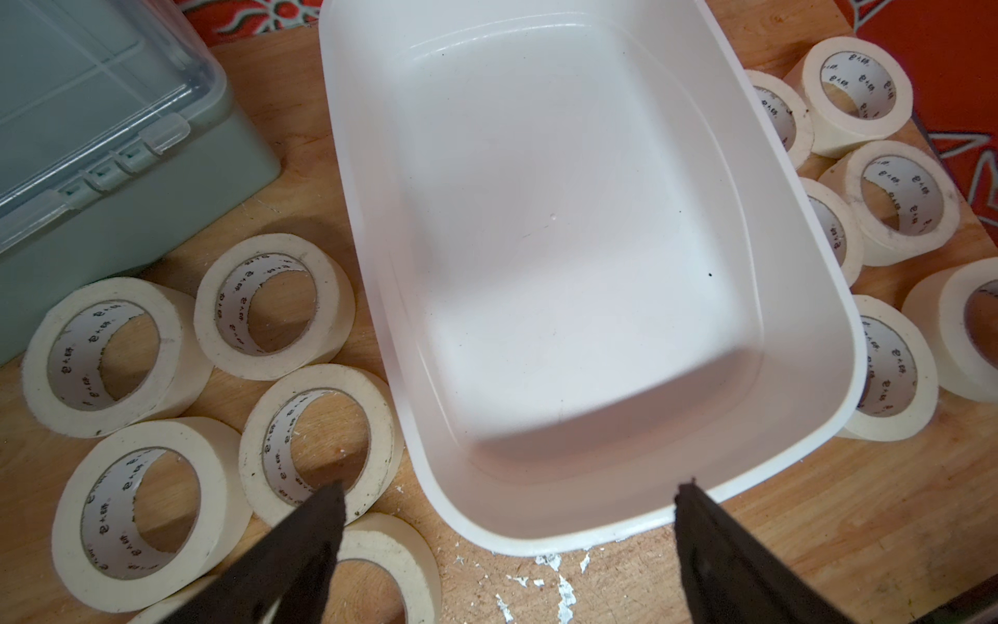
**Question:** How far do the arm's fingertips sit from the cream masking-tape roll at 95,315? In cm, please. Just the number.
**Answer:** 38.9

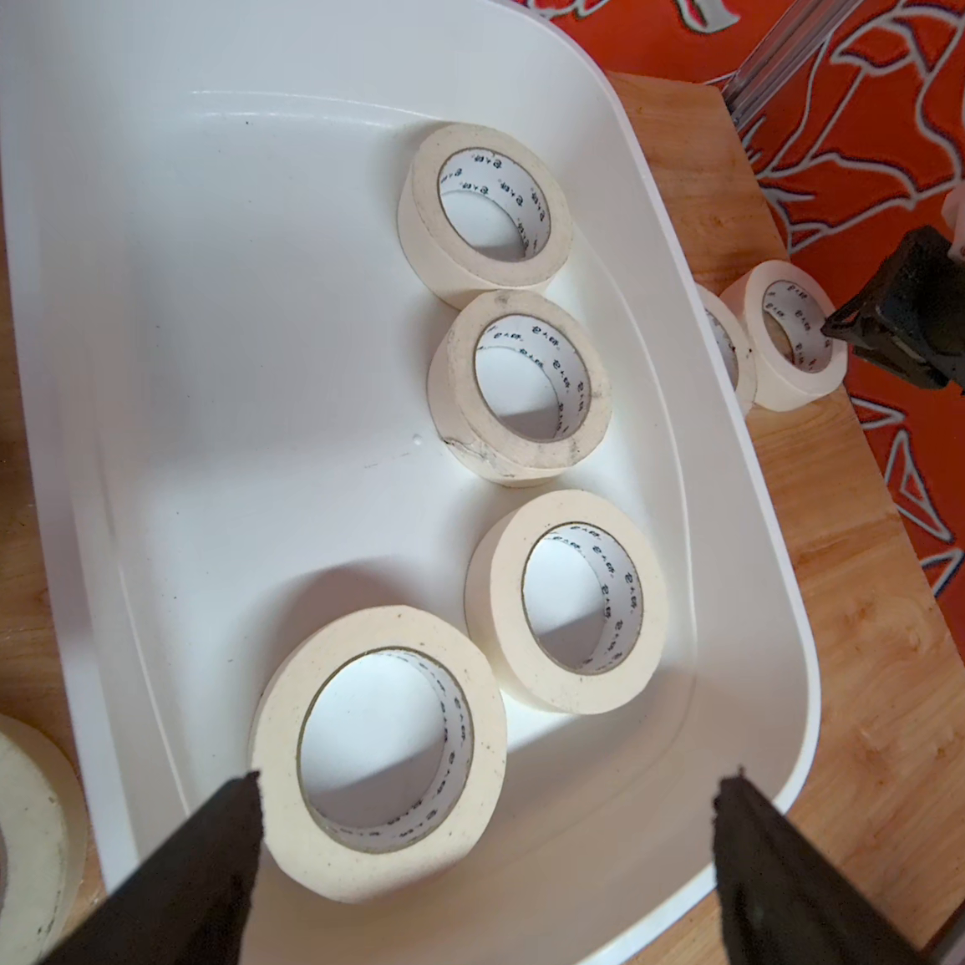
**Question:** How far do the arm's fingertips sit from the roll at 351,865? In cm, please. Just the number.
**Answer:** 17.7

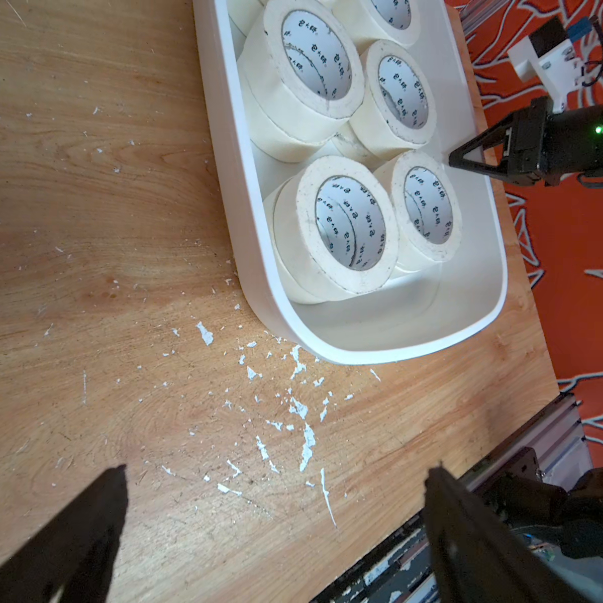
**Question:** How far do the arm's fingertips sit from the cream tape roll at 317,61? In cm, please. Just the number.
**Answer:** 34.3

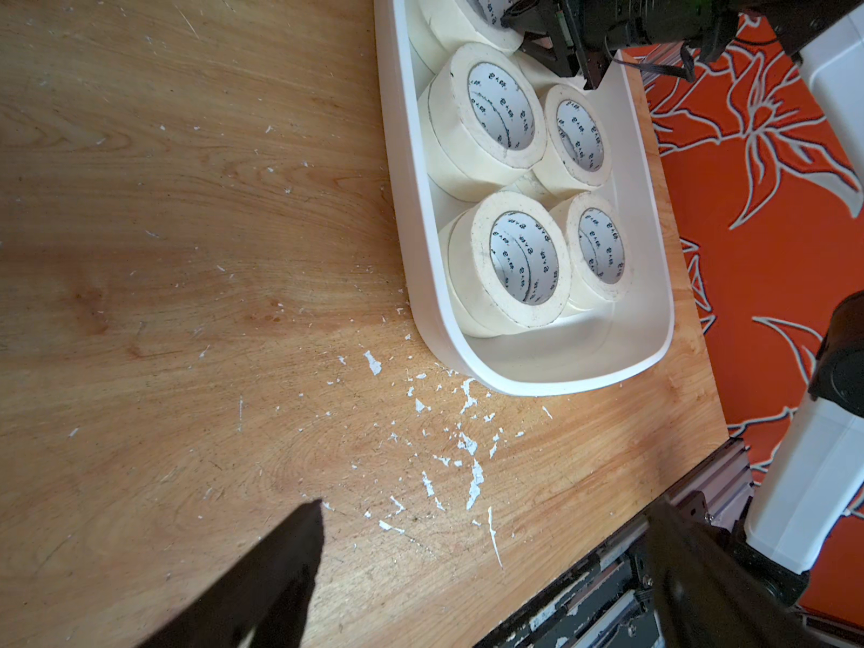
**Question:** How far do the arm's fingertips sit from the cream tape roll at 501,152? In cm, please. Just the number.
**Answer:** 28.8

